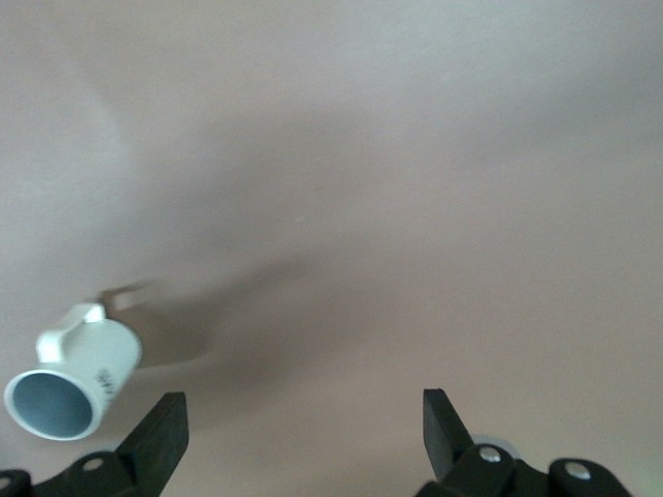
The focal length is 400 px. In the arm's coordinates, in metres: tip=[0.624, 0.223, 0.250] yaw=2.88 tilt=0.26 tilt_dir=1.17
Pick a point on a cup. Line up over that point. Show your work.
Cup: pixel (88, 356)
Where the gripper would land: (330, 213)
Offset right in the image ≈ -0.234 m
Offset up in the image ≈ -0.122 m
Image right, in the arm's axes = (cos(yaw), sin(yaw)) = (cos(2.88), sin(2.88)) = (-0.966, 0.259)
Image up, in the arm's axes = (-sin(yaw), cos(yaw)) = (-0.259, -0.966)
Move = offset right * image right + offset up * image up = -0.234 * (-0.966, 0.259) + (-0.122) * (-0.259, -0.966) = (0.258, 0.057) m
Target = tip + move = (0.624, 0.223) + (0.258, 0.057) = (0.882, 0.280) m
Distance to move = sqrt(0.258^2 + 0.057^2) = 0.264 m
Lined up before the move (within 0.02 m)? 0.264 >= 0.02, so no
